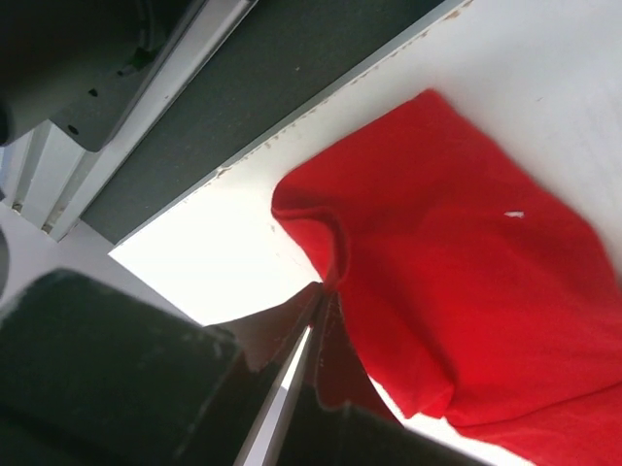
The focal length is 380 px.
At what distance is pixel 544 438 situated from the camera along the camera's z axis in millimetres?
159

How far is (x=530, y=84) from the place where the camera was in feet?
0.329

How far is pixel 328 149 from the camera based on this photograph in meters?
0.133

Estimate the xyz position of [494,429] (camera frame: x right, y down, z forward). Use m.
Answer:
(0.080, 0.085, 0.166)

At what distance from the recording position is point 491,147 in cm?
11.3

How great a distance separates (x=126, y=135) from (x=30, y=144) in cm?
5.2

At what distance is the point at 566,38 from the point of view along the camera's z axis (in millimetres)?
91

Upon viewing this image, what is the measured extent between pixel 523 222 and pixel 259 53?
103 millimetres

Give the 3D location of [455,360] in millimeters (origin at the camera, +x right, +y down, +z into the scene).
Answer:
(61, 52, 161)

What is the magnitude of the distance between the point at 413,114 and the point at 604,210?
6.8 cm

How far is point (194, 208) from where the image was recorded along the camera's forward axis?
0.570ft

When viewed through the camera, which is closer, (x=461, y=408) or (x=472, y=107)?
(x=472, y=107)

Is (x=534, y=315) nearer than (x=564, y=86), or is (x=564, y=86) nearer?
(x=564, y=86)

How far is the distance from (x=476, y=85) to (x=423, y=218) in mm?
48

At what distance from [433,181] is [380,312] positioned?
5.7 cm

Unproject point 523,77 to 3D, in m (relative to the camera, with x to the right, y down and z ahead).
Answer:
(0.056, -0.043, 0.099)

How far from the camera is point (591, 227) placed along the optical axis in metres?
0.125

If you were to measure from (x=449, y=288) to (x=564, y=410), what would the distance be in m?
0.071

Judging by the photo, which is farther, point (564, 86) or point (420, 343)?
point (420, 343)

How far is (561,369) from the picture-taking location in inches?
5.82

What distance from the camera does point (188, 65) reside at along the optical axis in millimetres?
123
